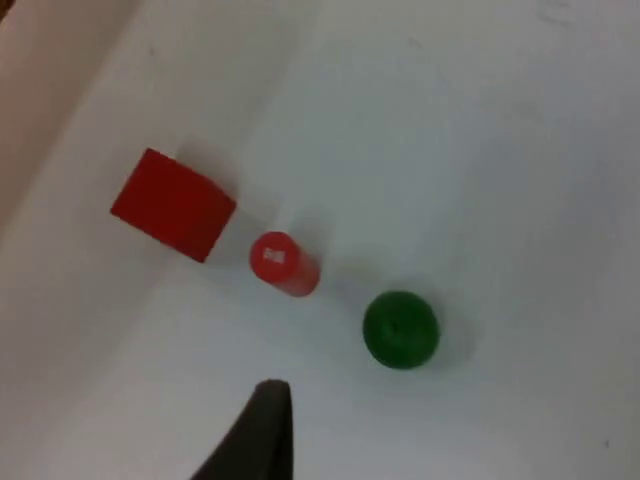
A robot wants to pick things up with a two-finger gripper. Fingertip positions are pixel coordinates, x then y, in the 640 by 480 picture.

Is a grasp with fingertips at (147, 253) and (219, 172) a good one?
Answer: Yes

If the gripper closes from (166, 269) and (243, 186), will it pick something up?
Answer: Yes

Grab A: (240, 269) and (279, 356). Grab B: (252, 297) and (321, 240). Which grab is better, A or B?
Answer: B

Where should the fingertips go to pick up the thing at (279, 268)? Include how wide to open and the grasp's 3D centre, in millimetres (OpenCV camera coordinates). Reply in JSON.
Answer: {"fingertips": [[258, 299], [314, 235]], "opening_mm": 50, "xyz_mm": [-19, 6, 360]}

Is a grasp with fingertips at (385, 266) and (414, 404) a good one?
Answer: Yes

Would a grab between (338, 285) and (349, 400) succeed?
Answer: No

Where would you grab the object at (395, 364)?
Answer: [[354, 360], [450, 306]]

